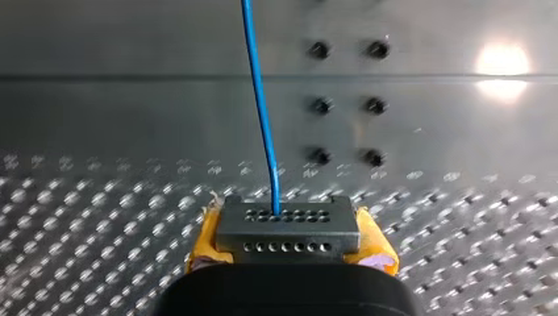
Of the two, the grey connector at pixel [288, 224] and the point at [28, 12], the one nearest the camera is the grey connector at pixel [288, 224].
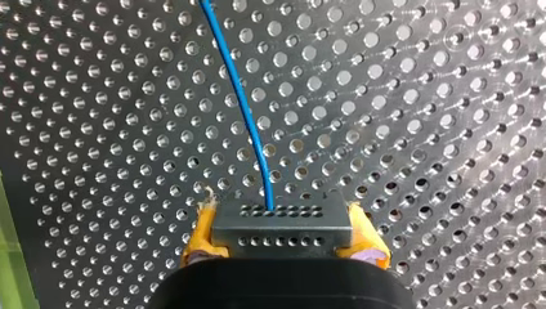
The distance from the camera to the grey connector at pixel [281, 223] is 114mm.
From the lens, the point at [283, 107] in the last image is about 270mm away.
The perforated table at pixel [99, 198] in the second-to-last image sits 263mm from the camera.
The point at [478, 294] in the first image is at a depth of 245mm.
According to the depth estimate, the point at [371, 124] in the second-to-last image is 224mm from the camera.
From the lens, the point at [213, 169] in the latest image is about 291mm away.
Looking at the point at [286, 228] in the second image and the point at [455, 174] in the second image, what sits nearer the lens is the point at [286, 228] in the second image.
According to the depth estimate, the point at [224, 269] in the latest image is 83mm from the camera.
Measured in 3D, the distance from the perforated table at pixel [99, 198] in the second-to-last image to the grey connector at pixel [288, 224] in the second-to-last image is 191mm.
